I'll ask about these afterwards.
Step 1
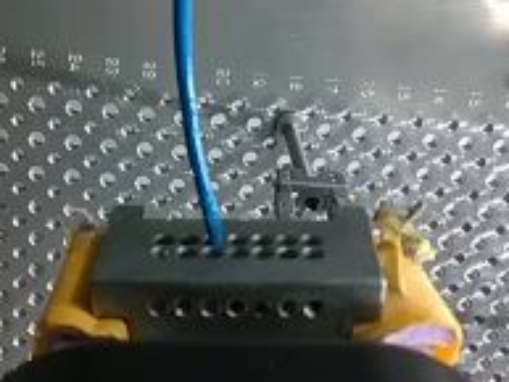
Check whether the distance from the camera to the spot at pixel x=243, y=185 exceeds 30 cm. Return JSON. {"result": true}
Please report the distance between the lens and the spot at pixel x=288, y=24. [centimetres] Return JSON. {"result_cm": 42.3}
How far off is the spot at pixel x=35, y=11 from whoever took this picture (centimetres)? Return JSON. {"result_cm": 41.6}
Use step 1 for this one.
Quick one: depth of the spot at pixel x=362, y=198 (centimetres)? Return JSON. {"result_cm": 45.6}
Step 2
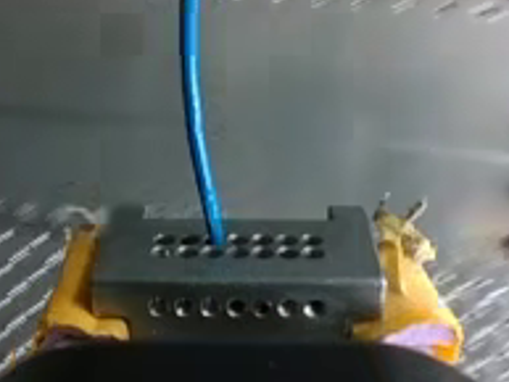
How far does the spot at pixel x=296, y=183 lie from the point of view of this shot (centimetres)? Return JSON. {"result_cm": 42.3}
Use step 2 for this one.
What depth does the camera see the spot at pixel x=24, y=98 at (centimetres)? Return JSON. {"result_cm": 42.4}
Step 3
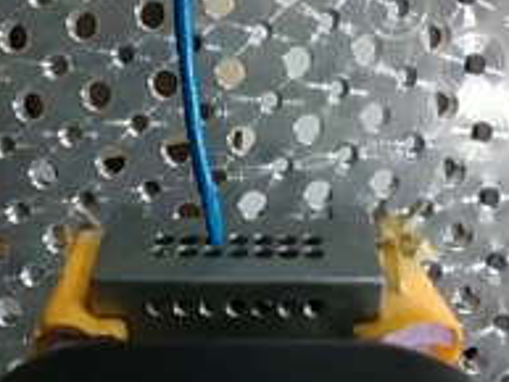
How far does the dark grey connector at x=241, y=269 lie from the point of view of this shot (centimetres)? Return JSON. {"result_cm": 11.7}
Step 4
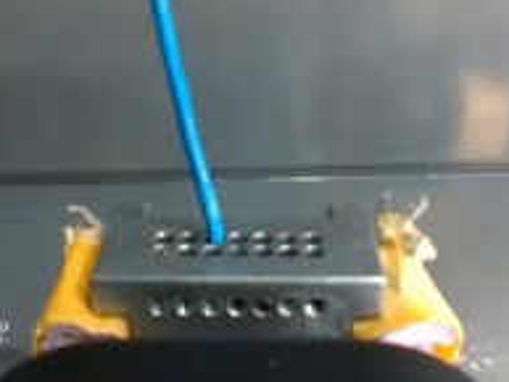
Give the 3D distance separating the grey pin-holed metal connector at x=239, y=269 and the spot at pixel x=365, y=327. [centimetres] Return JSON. {"result_cm": 2.2}
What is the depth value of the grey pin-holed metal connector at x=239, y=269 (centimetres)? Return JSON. {"result_cm": 12.2}
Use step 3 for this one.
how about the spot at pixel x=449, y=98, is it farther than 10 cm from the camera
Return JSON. {"result": true}
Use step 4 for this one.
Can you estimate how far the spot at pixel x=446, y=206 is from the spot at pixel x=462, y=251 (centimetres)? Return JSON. {"result_cm": 1.3}
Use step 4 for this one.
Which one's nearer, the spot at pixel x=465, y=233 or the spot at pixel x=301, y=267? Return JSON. {"result": "spot at pixel x=301, y=267"}
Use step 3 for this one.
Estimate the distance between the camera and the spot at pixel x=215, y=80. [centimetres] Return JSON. {"result_cm": 23.0}
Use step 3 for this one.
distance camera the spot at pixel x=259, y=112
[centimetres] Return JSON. {"result_cm": 23.2}
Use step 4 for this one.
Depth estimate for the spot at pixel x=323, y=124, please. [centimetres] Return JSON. {"result_cm": 21.2}
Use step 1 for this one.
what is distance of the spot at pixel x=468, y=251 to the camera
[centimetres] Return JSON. {"result_cm": 47.2}
